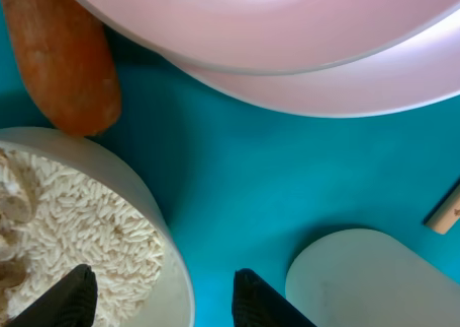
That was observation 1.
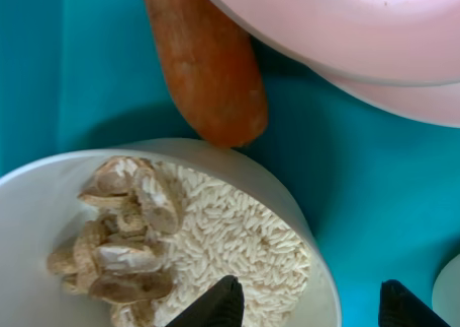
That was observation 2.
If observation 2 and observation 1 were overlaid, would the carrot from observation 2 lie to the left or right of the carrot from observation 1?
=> right
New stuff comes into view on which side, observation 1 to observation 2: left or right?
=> left
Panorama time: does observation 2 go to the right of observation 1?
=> no
